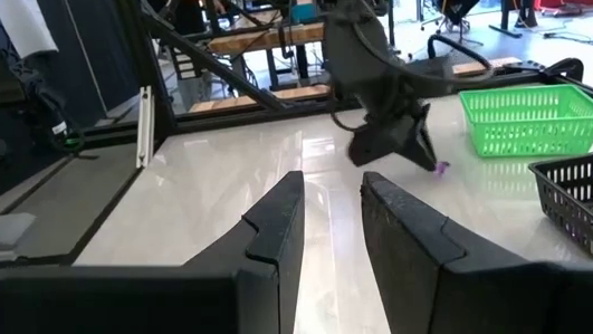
If the image is split into two equal columns numbered 0 and 1 from the right, which holds the black basket @ <590, 183>, column 1 or column 0?
Answer:
column 0
If you faced the camera, which of your ears, left or right, would be farther from the black basket @ <590, 183>?
Answer:
right
